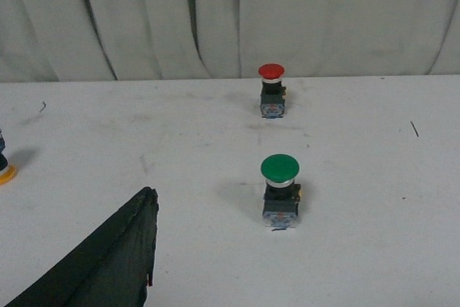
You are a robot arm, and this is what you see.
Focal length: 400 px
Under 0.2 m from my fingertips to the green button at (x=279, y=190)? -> no
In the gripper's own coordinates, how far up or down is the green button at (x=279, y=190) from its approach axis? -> 0.205 m down
